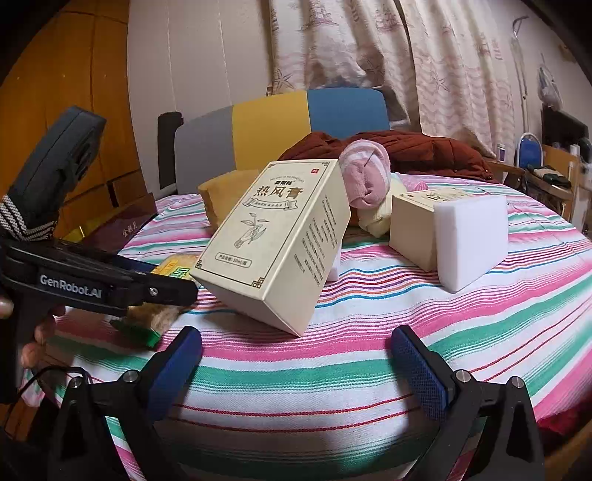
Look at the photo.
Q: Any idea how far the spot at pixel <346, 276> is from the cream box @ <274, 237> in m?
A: About 0.077m.
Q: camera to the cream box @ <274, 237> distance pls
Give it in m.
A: About 0.108m.
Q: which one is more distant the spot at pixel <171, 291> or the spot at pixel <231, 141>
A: The spot at pixel <231, 141>.
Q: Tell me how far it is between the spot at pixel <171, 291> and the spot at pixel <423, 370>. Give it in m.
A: About 0.138m.
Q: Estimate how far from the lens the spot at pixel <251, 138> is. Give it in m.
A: About 0.961m.
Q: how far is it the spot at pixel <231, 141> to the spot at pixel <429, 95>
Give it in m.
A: About 1.057m.
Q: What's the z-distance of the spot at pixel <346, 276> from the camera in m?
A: About 0.165m.
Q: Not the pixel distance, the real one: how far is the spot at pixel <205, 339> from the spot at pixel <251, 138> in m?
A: About 1.055m.
